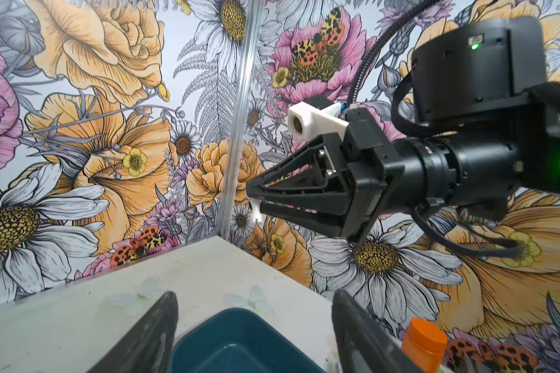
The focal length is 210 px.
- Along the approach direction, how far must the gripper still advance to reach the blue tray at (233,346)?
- Approximately 15.7 centimeters
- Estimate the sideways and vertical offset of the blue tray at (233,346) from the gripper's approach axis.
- Left 3.8 centimeters / down 32.9 centimeters
